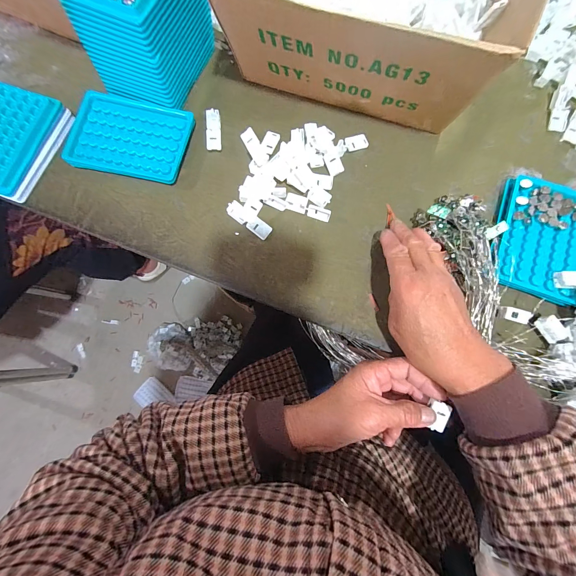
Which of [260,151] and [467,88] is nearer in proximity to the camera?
[467,88]

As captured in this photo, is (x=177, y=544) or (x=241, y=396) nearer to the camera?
(x=177, y=544)

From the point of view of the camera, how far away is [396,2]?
0.311 m

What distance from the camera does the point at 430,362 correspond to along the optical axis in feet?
0.808

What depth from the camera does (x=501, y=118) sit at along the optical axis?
0.368 meters

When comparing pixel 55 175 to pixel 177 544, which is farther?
pixel 55 175

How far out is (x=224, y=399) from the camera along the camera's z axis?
28.4 centimetres

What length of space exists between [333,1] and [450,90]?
157 millimetres

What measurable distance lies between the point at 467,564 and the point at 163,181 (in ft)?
1.912

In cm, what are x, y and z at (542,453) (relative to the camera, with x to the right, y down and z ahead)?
(17.8, 11.6, 20.0)

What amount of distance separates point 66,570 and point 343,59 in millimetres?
444

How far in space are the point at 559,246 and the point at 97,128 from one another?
1.822ft

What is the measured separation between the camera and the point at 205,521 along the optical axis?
190 millimetres

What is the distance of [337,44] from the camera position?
264 mm

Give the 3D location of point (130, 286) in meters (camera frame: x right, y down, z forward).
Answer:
(-0.565, -0.004, 1.029)

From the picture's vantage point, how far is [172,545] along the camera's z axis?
169mm

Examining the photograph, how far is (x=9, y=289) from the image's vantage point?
0.561 m

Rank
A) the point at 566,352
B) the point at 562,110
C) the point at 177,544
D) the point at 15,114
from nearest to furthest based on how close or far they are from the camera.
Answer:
the point at 177,544
the point at 566,352
the point at 15,114
the point at 562,110

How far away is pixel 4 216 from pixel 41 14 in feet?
1.111

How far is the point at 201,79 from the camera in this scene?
38.5cm

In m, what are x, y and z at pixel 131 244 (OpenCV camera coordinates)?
(-0.181, -0.050, 0.330)

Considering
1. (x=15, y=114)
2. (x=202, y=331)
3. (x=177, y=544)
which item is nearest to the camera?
(x=177, y=544)

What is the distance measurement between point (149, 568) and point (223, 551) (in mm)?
45
